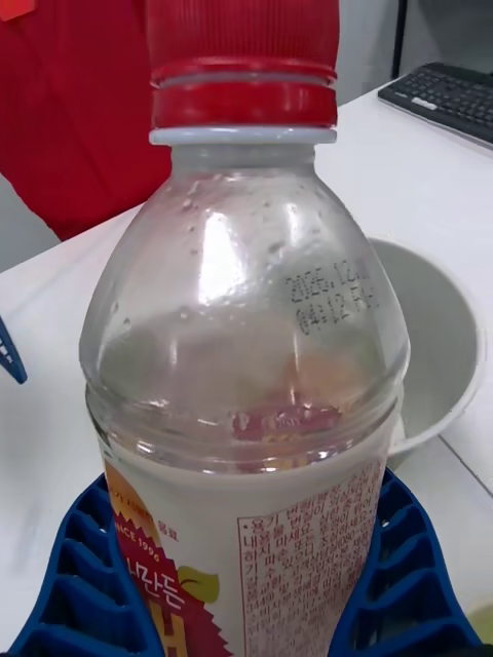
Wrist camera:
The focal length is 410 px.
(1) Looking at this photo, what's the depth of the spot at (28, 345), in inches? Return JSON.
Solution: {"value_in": 25.9}
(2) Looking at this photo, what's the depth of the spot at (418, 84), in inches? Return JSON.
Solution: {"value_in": 33.3}
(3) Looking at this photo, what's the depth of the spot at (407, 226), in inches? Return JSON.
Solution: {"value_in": 25.6}
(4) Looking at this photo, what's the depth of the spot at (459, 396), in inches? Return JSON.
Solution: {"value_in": 11.2}
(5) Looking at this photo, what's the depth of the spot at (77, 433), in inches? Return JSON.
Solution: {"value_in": 21.7}
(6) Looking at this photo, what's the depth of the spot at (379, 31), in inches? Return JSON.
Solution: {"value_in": 63.8}
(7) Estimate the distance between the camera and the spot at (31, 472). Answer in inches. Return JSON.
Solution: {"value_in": 20.8}
